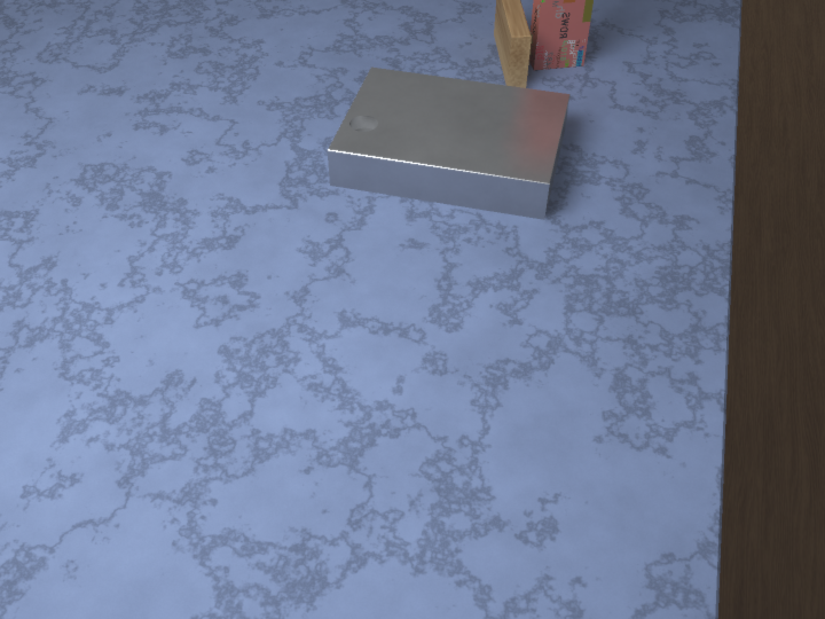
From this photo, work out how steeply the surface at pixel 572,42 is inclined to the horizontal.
90°

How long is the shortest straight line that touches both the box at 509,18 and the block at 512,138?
52 mm

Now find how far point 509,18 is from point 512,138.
167 mm

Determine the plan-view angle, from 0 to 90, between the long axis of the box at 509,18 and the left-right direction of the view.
86°

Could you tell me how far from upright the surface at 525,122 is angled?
90°

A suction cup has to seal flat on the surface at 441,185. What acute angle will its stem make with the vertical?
90°

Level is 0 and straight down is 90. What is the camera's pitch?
46°

